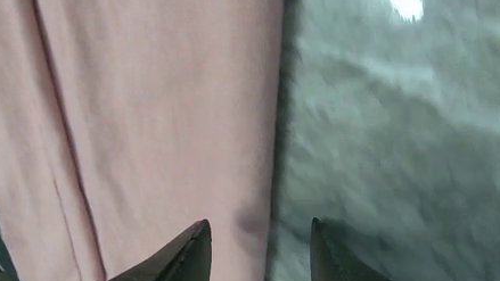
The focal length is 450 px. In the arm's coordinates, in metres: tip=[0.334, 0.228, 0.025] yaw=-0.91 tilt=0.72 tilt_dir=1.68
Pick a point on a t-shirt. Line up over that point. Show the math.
T-shirt: pixel (153, 76)
Going straight down, the gripper lands at: (281, 214)
Gap right in the image ≈ -0.059 m
Gap up in the image ≈ 0.040 m
Image right, in the arm's axes = (cos(yaw), sin(yaw)) = (cos(-0.91), sin(-0.91)) = (0.614, -0.790)
Image up, in the arm's axes = (-sin(yaw), cos(yaw)) = (0.790, 0.614)
Move = gap right × image right + gap up × image up = -0.059 × (0.614, -0.790) + 0.040 × (0.790, 0.614) = (-0.005, 0.071) m
Goal = tip + move = (0.334, 0.228) + (-0.005, 0.071) = (0.329, 0.299) m
Length of the move = √((-0.005)² + 0.071²) = 0.071 m
Lined up already (within 0.02 m)? 0.071 ≥ 0.02, so no
